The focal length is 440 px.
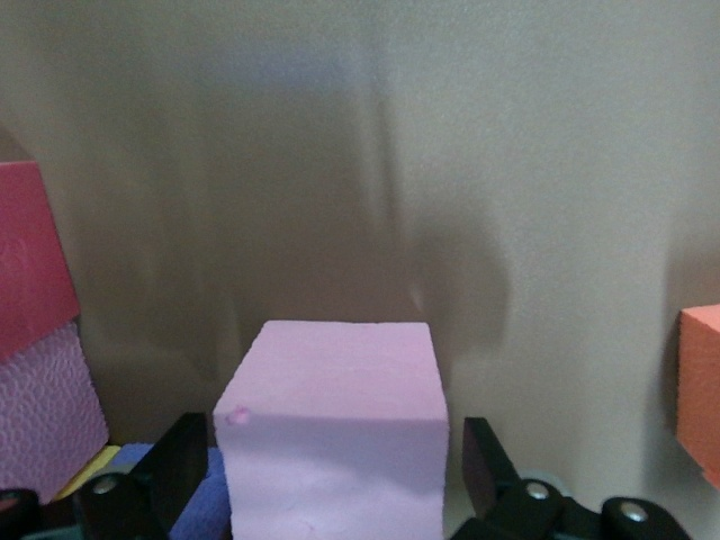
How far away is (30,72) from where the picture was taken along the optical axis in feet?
0.479

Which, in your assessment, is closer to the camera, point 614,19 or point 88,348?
point 614,19

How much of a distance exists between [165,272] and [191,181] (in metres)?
0.037

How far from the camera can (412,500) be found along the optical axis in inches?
4.52

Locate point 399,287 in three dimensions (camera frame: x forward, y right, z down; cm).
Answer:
(16.2, 1.3, 0.5)

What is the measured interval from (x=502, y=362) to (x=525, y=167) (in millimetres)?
74

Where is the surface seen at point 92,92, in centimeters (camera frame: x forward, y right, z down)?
(14.7, -9.2, -6.2)

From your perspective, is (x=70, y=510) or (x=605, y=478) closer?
(x=70, y=510)

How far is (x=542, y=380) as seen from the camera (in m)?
0.171

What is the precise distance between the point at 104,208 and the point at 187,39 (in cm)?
6.7

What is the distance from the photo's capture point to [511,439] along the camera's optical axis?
180mm

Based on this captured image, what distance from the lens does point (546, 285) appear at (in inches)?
6.26

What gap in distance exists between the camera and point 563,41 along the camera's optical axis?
0.441 feet

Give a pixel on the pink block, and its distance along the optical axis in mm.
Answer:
(332,433), 109 mm

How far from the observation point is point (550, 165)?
5.75 inches

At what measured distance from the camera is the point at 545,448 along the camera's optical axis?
7.11 inches

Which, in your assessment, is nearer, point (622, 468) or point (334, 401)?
point (334, 401)
